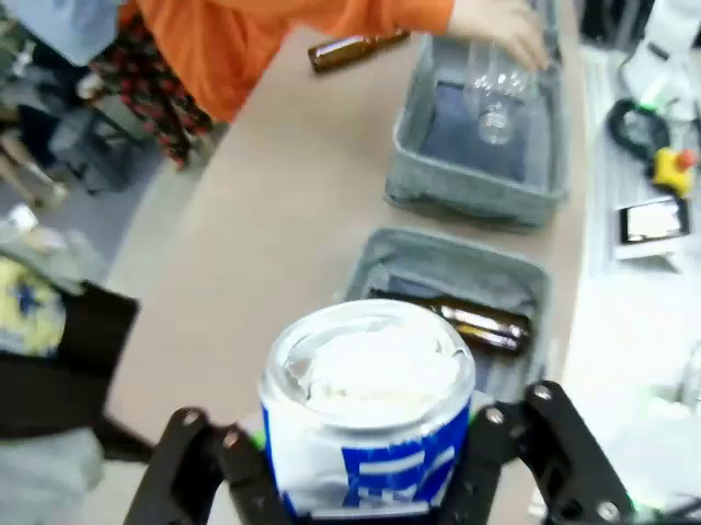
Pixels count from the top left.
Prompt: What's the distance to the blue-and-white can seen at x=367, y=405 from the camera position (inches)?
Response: Roughly 3.5 inches.

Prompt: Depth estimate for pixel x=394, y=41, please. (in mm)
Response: It's 664 millimetres away.

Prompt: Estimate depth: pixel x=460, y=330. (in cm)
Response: Roughly 42.8 centimetres.

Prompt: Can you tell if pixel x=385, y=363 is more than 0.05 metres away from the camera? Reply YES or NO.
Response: YES.

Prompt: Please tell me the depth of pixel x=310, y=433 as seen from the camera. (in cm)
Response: I'd say 8.3 centimetres.

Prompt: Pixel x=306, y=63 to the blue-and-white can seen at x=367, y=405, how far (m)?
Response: The distance is about 0.742 metres.

